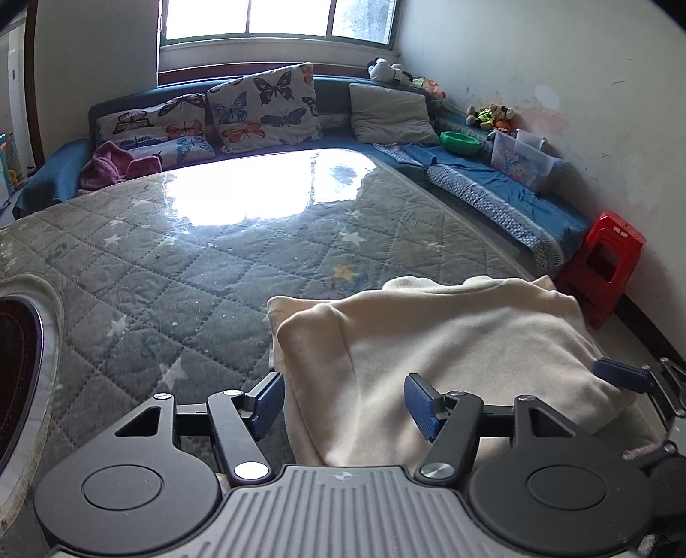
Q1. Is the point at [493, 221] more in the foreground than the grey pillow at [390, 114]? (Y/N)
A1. Y

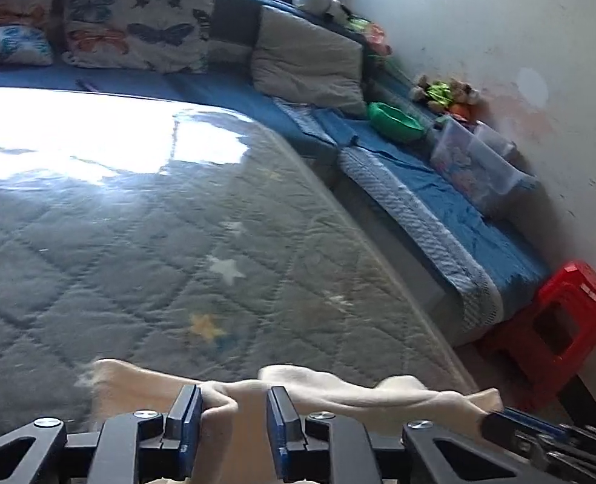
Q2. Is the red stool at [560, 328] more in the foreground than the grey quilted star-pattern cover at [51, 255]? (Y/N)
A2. N

